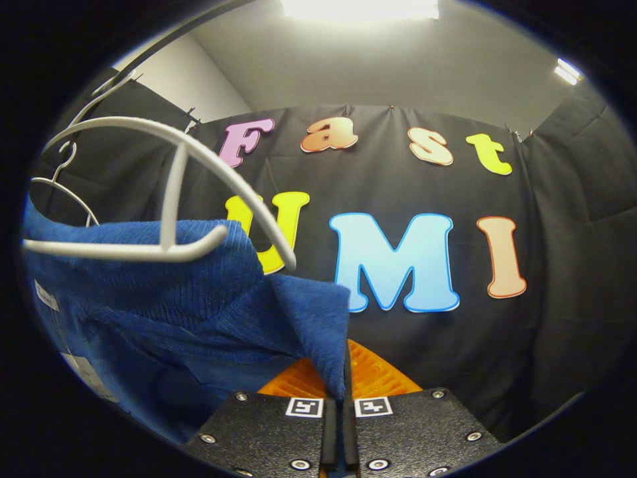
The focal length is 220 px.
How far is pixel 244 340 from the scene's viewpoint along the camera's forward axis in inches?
5.78

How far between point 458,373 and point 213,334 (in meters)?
0.608

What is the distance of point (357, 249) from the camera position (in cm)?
53.4

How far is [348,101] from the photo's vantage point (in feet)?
6.081

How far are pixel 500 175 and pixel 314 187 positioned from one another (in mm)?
694

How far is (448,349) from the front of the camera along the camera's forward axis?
1.318 ft

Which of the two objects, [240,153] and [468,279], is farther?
[240,153]

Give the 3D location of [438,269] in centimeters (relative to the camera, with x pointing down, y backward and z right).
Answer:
(8.7, -47.5, 30.5)

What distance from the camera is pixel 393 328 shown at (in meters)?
0.452

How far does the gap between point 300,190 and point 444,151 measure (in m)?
0.550

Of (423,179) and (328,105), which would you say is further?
(328,105)

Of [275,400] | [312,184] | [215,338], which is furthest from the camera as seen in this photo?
[312,184]

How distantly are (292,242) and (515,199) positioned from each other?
2.557ft

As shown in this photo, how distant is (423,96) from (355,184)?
1.997m

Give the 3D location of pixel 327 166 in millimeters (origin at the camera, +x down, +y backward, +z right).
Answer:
(-270, -669, 26)

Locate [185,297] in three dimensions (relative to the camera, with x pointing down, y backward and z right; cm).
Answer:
(5.0, -13.9, -10.7)

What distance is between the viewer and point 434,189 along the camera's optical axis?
1.842ft

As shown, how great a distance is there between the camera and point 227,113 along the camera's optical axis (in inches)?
77.65

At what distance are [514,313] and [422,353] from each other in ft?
1.070

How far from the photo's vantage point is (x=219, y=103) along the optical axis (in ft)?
5.742

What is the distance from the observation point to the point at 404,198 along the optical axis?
0.567m

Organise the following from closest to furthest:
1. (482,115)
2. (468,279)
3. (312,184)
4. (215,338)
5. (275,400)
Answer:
(275,400) → (215,338) → (468,279) → (312,184) → (482,115)

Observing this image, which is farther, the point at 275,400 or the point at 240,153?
the point at 240,153
